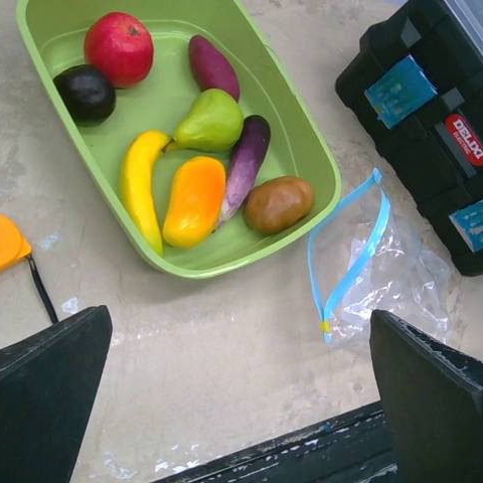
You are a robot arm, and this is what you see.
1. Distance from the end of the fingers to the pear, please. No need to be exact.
383 millimetres
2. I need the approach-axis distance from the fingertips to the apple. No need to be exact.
390 millimetres
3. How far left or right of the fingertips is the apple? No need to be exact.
144 millimetres to the left
